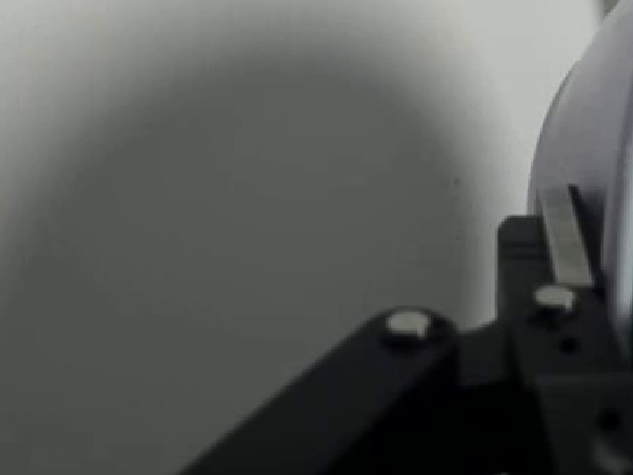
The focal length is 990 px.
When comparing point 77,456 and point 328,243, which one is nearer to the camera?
point 77,456

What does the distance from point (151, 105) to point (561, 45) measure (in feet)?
0.498

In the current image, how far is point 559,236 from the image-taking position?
14.5cm

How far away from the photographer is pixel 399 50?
281 mm

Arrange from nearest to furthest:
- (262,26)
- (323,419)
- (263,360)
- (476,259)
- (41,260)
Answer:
(323,419) → (41,260) → (262,26) → (263,360) → (476,259)

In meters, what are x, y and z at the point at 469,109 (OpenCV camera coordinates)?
(0.048, -0.040, 0.303)

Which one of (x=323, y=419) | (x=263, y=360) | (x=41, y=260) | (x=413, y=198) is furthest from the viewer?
(x=413, y=198)

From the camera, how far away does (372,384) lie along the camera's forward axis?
4.43 inches

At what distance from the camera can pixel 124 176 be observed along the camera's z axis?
0.238 m

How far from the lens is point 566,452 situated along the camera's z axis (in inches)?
3.64

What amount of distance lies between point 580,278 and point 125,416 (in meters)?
0.149

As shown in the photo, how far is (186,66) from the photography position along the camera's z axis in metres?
0.241

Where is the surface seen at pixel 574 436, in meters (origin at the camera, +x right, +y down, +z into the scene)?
(0.025, 0.019, 0.095)

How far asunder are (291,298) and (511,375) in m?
0.158

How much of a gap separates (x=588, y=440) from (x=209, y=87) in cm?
17.1

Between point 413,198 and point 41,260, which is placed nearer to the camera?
point 41,260

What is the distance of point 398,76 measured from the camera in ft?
0.928

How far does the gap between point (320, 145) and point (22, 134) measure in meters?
0.080

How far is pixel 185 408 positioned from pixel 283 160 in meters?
0.068

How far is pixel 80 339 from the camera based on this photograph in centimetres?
24.0

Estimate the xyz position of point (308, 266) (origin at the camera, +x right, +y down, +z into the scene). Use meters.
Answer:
(-0.002, 0.008, 0.276)

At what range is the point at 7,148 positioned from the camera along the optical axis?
0.723ft

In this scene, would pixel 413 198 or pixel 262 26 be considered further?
pixel 413 198
